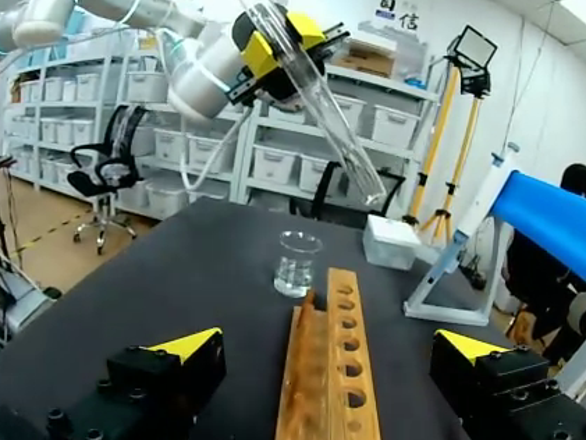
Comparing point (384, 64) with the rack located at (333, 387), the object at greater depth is point (384, 64).
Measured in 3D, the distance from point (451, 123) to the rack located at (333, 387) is 2.42 m.
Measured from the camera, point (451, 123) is 2.05 m away.
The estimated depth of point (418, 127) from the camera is 2.03 m.
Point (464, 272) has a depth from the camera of 2.32 m.
